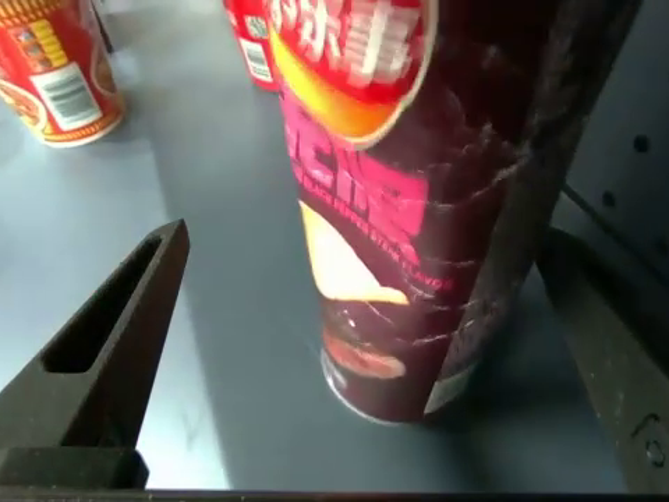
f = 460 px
Would you say pixel column 193, row 77 or pixel column 439, row 432 is farther from the camera?
pixel column 193, row 77

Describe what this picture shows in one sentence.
A dark maroon chip canister with a red logo stands on a grey surface between two black gripper fingers, with a red and yellow cup and another red container behind it.

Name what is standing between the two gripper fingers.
a dark maroon chip canister

please estimate depth for the can located at column 431, row 251
96 mm

Need depth of pixel column 463, row 350 from the camera.
135 mm

Less than 200 mm from the camera: is that where pixel column 600, row 329 is? True or false?
true

